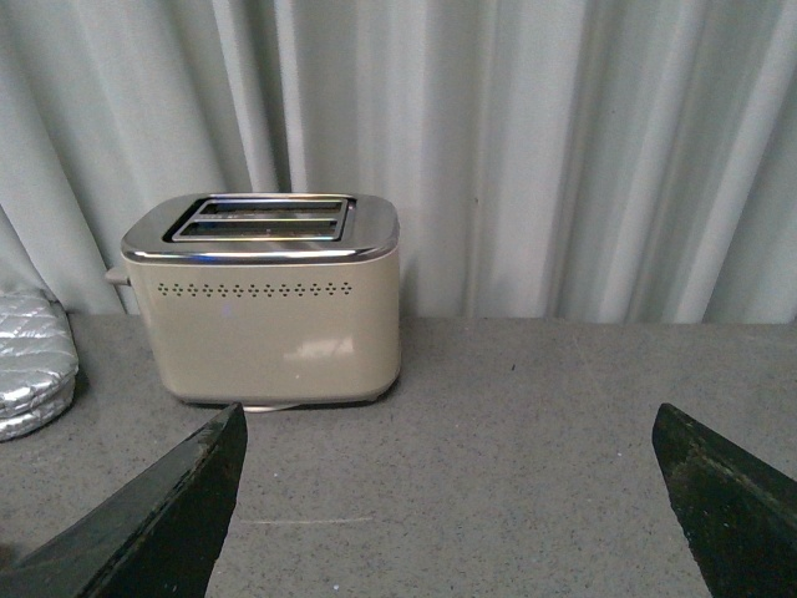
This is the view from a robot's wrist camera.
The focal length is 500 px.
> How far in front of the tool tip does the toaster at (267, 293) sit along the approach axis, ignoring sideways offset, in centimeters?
About 30.2 cm.
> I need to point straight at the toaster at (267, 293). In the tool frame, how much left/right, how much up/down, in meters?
You'd move 0.124 m left and 0.138 m down.
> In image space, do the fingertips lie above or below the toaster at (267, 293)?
The fingertips appear below the toaster at (267, 293) in the image.
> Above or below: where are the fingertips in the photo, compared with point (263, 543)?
The fingertips appear above point (263, 543) in the photo.
